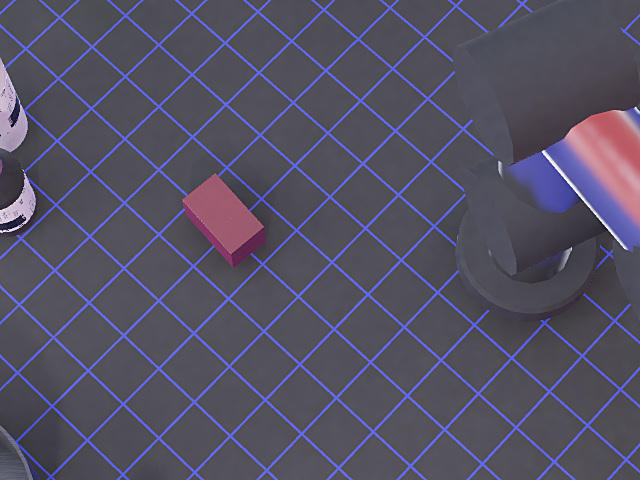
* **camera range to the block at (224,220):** 1.60 m
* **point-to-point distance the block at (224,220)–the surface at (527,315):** 0.29 m
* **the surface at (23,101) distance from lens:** 1.69 m
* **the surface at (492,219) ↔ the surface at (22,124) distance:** 0.47 m
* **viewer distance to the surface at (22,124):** 1.65 m
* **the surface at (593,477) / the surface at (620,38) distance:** 0.46 m
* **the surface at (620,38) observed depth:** 1.29 m
